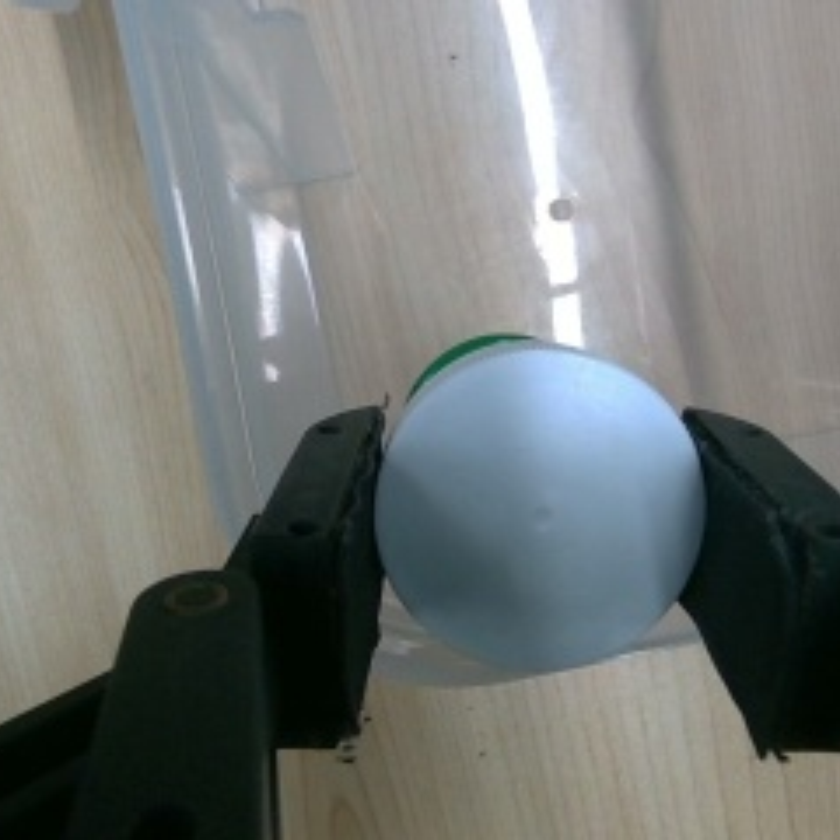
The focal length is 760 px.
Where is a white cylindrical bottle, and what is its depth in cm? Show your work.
Location: (537, 505)
Endpoints: (387, 459), (696, 562)
Size in pixels = √((696 - 387)² + (562 - 459)²) = 326 px
Actual size ≈ 3.9 cm
Depth = focal length × actual size / size in pixels = 760 × 3.9 / 326 = 9.1 cm
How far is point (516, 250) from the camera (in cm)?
20.6
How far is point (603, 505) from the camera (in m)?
0.089
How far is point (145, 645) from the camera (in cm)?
6.3
